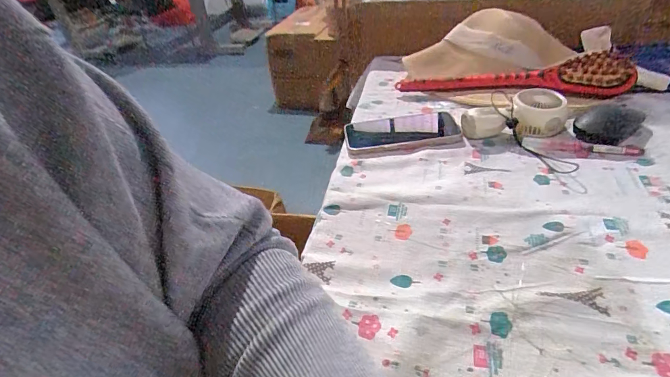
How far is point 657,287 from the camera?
324 mm

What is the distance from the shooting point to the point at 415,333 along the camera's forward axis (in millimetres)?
302

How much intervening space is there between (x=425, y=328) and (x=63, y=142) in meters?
0.269

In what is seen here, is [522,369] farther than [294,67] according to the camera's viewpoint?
No

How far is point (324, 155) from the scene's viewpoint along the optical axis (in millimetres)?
2052

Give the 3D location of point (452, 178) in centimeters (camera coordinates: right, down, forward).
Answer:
(14.1, -1.3, 46.7)

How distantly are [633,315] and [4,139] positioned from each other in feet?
1.365

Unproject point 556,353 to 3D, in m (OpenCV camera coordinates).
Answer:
(0.164, 0.122, 0.287)

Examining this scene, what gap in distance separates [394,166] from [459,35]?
33.6cm

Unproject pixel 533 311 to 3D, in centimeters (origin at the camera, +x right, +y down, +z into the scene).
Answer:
(16.1, 9.9, 31.5)

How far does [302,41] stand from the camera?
234.3 centimetres

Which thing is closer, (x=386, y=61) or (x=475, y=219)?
(x=475, y=219)

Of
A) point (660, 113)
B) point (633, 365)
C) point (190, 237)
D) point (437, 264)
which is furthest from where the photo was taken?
point (660, 113)

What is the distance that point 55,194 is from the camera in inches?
6.81

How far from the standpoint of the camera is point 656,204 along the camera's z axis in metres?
0.406

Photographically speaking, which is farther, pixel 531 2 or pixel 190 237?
pixel 531 2

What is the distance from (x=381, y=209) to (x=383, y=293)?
0.116 metres

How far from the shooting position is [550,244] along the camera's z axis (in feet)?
1.218

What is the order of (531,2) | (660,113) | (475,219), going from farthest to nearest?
1. (531,2)
2. (660,113)
3. (475,219)

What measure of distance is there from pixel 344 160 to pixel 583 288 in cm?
30.0

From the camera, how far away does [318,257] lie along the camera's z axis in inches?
15.00

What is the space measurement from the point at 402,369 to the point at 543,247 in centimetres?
18.9

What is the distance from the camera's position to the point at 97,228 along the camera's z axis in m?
0.190
